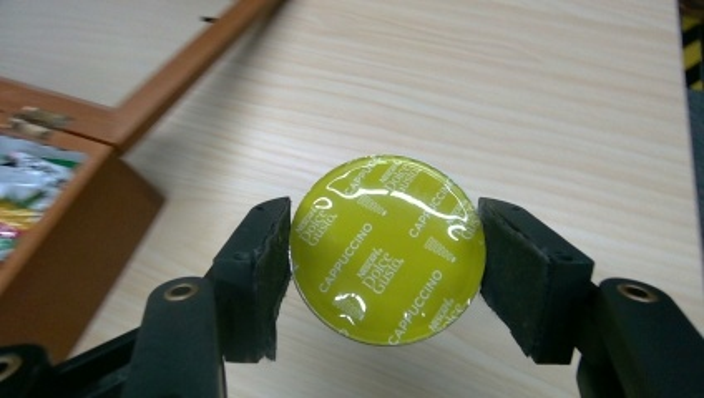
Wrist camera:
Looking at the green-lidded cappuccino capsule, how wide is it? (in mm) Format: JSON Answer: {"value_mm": 48}
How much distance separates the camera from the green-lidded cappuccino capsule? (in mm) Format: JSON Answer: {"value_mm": 88}
